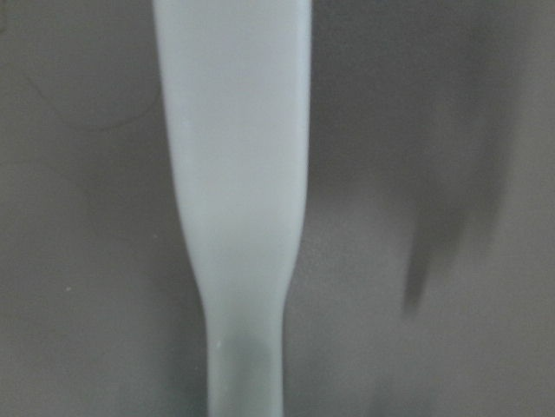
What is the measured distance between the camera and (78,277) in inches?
7.09

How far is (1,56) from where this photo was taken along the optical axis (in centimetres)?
15.0

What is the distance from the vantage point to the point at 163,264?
0.178m

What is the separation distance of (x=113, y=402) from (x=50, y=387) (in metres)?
0.032

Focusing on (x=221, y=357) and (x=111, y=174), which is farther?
(x=111, y=174)

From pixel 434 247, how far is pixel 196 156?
11.6cm

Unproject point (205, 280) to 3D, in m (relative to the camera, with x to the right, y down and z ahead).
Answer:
(-0.022, 0.022, 0.118)

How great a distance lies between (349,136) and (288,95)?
2.35 inches

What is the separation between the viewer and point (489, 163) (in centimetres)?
16.3

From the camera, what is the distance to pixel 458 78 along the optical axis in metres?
0.152

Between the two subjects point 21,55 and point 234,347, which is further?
point 21,55

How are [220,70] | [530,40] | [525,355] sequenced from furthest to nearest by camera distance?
1. [525,355]
2. [530,40]
3. [220,70]

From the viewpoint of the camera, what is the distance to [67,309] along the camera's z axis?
185 mm

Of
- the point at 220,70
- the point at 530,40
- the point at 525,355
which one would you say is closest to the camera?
the point at 220,70

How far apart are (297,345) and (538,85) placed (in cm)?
14.9

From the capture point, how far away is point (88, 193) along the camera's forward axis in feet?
0.549

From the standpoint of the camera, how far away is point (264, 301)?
0.393 feet

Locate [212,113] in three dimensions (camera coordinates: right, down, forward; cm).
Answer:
(-1.7, -2.4, 10.5)

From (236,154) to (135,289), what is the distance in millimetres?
105

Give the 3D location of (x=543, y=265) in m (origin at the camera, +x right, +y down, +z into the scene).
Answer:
(0.118, 0.026, 0.178)

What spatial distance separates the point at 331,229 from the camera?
17.2cm

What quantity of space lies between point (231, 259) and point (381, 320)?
0.102 metres

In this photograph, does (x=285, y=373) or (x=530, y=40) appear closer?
(x=530, y=40)
